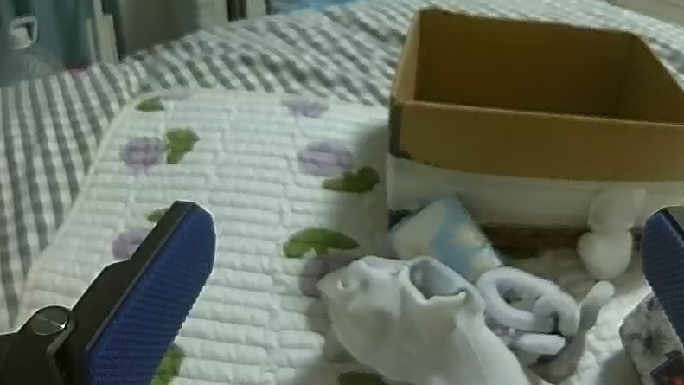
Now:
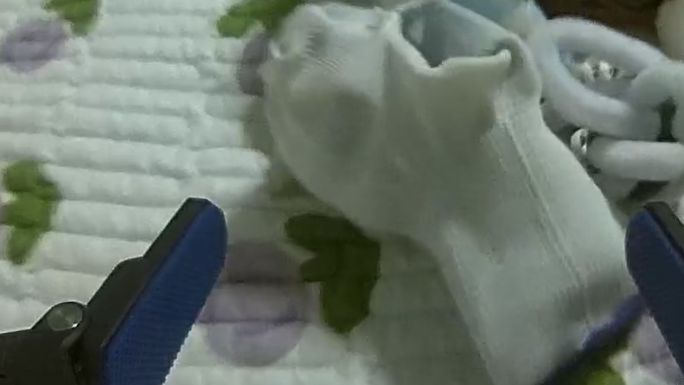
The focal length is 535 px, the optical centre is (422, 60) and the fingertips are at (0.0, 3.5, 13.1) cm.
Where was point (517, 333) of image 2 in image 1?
out of view
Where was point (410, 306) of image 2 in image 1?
out of view
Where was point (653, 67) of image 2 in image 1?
[548, 294]
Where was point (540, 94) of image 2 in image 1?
[483, 311]
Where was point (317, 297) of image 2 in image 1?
out of view
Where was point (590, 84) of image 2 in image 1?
[513, 303]
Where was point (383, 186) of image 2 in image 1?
[398, 357]
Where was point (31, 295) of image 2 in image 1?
out of view
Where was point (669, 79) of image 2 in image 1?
[556, 301]
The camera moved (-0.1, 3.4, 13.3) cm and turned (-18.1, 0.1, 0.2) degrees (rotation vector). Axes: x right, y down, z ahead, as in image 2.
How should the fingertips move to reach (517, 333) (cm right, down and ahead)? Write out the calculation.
In image 1: out of view, so can't triangulate
Estimated depth: about 11.6 cm
Right of the camera: about 2.3 cm
Down from the camera: about 6.6 cm
From the fingertips = (right, down, depth) - fingertips = (2.3, 6.6, 11.6) - (0.0, 3.5, 13.1) = (2.3, 3.1, -1.5) cm
Would the fingertips close on that exact spot? no
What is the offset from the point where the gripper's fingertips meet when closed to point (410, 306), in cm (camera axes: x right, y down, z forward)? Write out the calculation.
In image 1: out of view, so can't triangulate
Estimated depth: about 15.1 cm
Right of the camera: about -0.4 cm
Down from the camera: about 7.5 cm
From the fingertips = (right, down, depth) - fingertips = (-0.4, 7.5, 15.1) - (0.0, 3.5, 13.1) = (-0.4, 4.0, 2.0) cm
Would the fingertips close on that exact spot? no
